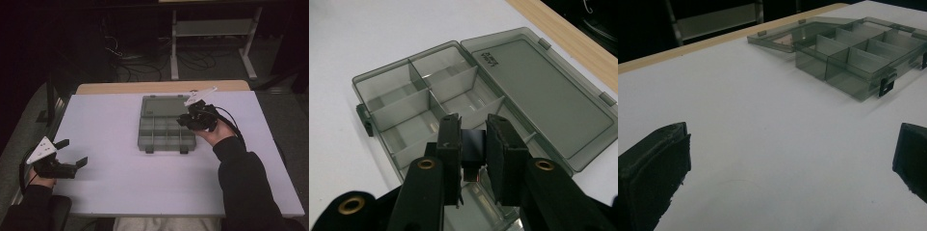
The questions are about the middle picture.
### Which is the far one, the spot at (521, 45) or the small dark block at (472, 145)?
The spot at (521, 45)

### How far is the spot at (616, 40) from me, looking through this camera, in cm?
128.5 cm

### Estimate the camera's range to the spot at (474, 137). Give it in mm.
91 mm

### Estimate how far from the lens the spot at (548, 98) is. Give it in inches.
10.9 in

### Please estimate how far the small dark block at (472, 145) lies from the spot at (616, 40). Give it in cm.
156.5 cm

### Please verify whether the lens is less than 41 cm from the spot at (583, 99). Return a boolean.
True

